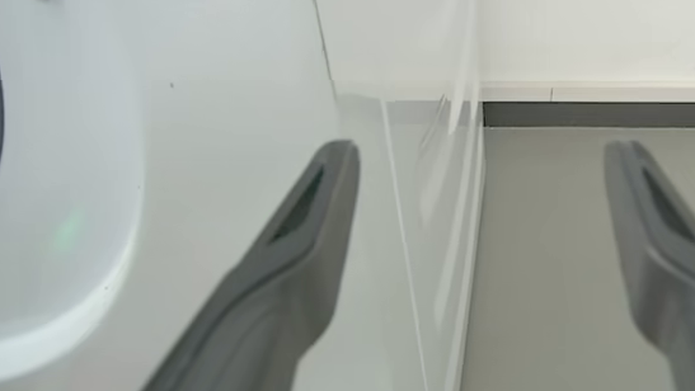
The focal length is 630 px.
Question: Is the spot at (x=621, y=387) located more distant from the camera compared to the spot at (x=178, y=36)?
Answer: yes

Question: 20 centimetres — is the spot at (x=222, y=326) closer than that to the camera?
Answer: yes

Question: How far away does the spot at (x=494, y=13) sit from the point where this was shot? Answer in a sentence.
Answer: I'd estimate 81.2 centimetres.

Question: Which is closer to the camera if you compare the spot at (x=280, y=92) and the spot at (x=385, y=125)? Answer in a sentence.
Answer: The nearer one is the spot at (x=280, y=92).

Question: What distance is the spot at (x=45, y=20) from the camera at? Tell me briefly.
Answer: Depth: 24.4 centimetres.

